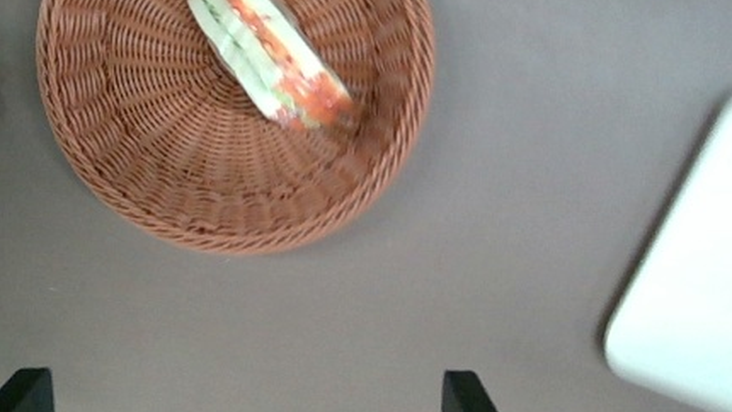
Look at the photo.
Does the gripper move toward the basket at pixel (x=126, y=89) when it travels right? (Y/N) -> N
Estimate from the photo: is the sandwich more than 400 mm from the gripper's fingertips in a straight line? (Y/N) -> N
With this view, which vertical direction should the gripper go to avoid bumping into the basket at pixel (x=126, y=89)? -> down
